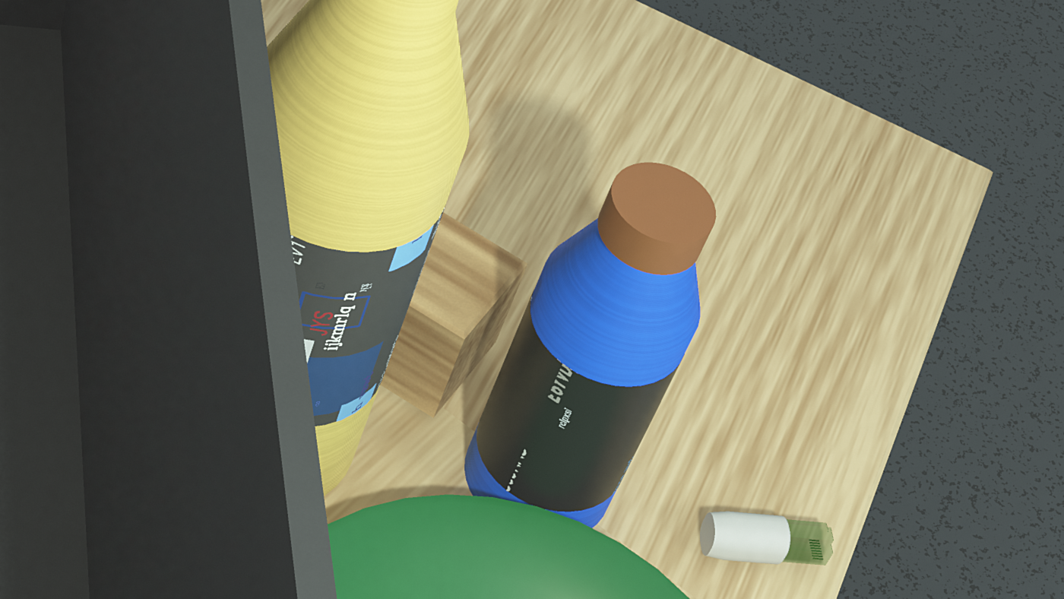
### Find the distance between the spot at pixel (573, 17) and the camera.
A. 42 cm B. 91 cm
B

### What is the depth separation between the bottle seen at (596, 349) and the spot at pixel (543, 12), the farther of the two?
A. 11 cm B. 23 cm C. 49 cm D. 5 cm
B

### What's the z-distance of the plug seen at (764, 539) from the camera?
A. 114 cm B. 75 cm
B

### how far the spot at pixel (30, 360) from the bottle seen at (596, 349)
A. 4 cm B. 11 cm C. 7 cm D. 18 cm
D

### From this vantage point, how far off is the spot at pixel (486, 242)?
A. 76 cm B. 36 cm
A

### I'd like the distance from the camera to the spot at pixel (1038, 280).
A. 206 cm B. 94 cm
A

